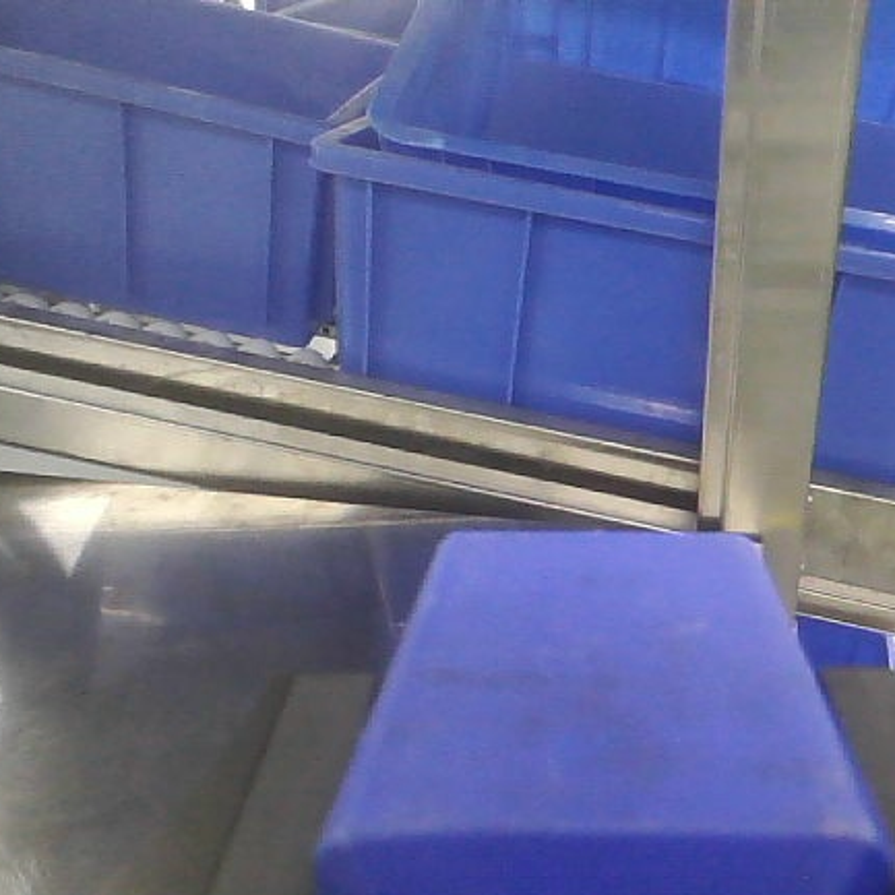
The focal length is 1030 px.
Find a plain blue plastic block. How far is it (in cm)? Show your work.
Pixel: (604, 794)
Opposite edges: (354, 762), (850, 762)
Apparent size = 850 − 354 = 496 px
True size ≈ 3.9 cm
Distance = focal length × true size ÷ apparent size = 1030 × 3.9 ÷ 496 = 8.1 cm
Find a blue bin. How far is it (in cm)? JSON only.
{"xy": [122, 139], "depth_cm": 68.8}
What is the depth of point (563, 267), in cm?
63.4
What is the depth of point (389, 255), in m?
0.648
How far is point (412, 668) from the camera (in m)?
0.095
